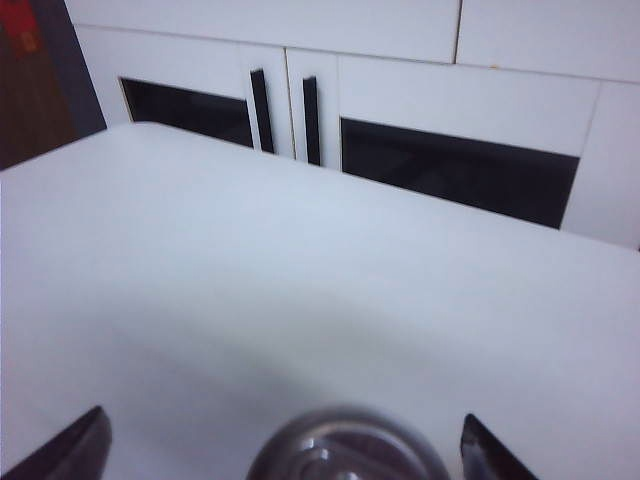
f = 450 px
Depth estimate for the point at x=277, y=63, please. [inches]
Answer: About 21.4 in from the camera.
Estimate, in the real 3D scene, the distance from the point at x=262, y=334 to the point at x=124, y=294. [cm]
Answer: About 12.3 cm.
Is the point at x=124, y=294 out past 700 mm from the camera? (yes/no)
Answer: No
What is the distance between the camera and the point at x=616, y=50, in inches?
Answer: 14.4 in.
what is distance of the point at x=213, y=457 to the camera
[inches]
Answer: The point at x=213, y=457 sits about 9.7 in away.
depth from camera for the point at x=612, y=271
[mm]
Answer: The point at x=612, y=271 sits about 361 mm away.
